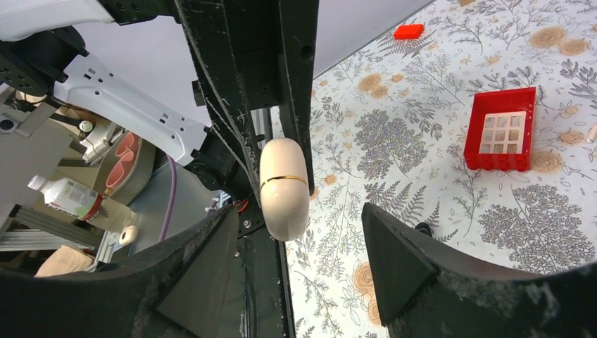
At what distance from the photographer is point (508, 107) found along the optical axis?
38.3 cm

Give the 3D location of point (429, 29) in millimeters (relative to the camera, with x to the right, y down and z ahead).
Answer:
(239, -267, 562)

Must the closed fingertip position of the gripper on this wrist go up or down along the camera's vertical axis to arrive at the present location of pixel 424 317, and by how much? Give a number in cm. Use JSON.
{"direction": "down", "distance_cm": 1.8}

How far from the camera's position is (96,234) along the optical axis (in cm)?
219.0

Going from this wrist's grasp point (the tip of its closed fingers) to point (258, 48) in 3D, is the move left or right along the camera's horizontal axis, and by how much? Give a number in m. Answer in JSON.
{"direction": "left", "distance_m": 0.025}

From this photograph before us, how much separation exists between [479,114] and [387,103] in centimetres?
15.8

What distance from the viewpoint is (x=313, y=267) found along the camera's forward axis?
427mm

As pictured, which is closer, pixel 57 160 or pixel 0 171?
pixel 0 171

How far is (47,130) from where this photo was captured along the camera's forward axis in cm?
224.1

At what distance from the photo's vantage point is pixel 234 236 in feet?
0.467

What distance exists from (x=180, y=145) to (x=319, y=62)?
16.62 inches

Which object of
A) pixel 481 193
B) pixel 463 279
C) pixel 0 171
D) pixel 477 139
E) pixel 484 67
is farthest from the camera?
pixel 0 171

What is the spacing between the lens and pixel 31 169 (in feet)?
6.855

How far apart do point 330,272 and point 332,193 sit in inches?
4.89

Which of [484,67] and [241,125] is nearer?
[241,125]

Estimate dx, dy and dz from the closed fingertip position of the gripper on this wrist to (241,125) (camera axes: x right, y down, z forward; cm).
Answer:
(-3.1, -4.3, 1.5)

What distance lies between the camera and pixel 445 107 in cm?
44.9

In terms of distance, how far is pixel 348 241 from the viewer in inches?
16.53

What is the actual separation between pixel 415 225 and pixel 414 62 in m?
0.312

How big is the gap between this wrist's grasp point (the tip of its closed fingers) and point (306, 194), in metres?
0.014

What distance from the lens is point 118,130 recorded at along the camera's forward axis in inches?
51.54

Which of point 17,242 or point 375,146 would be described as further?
point 17,242

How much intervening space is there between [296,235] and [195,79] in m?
0.702

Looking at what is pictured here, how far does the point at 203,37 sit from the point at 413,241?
0.428 feet

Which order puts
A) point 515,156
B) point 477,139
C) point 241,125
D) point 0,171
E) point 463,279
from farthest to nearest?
1. point 0,171
2. point 477,139
3. point 515,156
4. point 241,125
5. point 463,279

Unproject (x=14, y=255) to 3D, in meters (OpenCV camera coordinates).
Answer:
(-1.994, 0.580, 2.096)

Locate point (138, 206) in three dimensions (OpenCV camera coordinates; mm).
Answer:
(-450, 94, 836)
